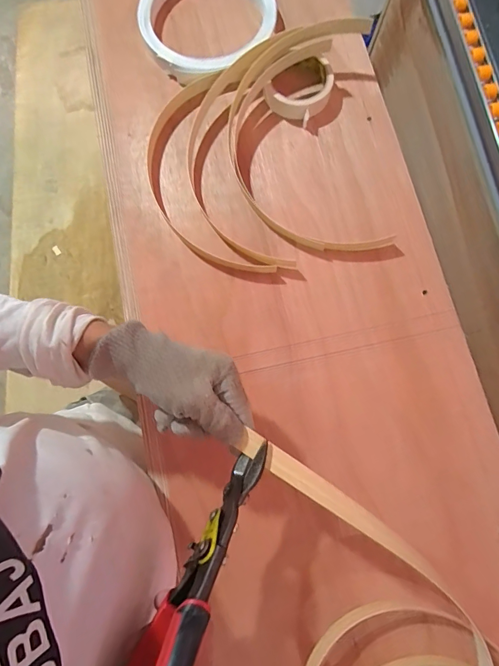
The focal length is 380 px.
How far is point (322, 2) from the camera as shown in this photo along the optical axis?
629mm

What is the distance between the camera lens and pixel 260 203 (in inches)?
19.79

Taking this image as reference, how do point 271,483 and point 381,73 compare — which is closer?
point 271,483

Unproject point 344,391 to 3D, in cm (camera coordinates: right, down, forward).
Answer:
(11.4, 7.0, 45.6)

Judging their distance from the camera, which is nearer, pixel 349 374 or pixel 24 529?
pixel 24 529

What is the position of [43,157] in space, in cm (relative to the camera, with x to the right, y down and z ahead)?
(-82.2, -70.1, 151.8)

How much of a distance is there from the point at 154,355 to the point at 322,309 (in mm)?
232

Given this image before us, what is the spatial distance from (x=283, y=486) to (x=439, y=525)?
7.14 inches

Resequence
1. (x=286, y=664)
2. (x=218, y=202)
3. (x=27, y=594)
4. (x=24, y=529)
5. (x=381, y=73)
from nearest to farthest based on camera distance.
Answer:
(x=27, y=594) → (x=24, y=529) → (x=286, y=664) → (x=218, y=202) → (x=381, y=73)

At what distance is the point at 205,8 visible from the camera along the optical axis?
0.58 meters

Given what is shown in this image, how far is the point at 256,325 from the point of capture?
0.47m

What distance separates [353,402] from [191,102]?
45.8cm

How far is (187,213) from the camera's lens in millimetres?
498

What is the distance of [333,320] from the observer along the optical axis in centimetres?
47.1

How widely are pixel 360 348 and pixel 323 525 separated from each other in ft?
0.67

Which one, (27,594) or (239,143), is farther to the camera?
(239,143)

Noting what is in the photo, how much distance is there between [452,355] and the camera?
1.492 ft

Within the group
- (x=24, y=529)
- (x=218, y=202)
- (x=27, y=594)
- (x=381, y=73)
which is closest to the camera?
(x=27, y=594)

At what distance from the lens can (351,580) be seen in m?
0.41

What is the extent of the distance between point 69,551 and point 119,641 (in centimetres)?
9.9

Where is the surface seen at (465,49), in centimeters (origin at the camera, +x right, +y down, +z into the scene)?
(46.3, -60.9, 81.6)

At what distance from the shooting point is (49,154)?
60.05 inches

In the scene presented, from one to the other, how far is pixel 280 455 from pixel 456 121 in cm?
101.5
